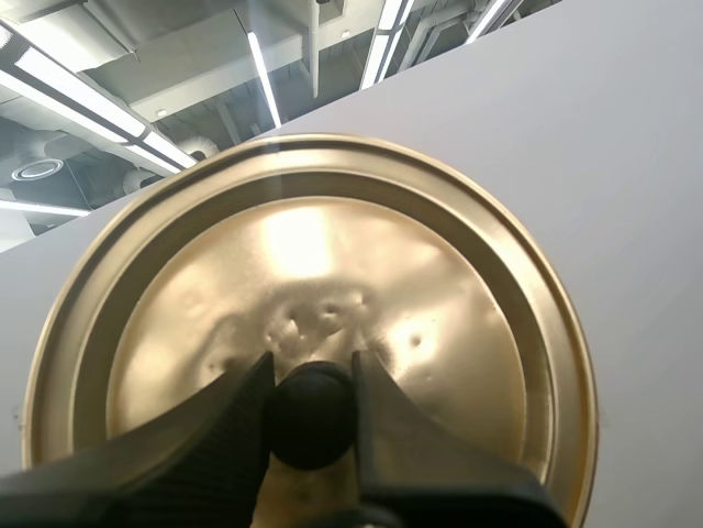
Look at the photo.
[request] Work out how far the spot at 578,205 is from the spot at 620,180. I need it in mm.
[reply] The segment joining the spot at 578,205 and the spot at 620,180 has a length of 50 millimetres.
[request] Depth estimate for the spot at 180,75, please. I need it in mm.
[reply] The spot at 180,75 lies at roughly 2117 millimetres from the camera.
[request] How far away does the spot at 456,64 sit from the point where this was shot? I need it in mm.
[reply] Relative to the camera, the spot at 456,64 sits at a depth of 419 millimetres.
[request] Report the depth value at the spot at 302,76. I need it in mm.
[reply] Judging by eye, the spot at 302,76 is 2644 millimetres from the camera.
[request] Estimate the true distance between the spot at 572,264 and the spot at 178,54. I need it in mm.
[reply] As the crow flies, the spot at 572,264 to the spot at 178,54 is 2122 millimetres.
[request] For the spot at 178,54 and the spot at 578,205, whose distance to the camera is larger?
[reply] Out of the spot at 178,54 and the spot at 578,205, the one further from the camera is the spot at 178,54.
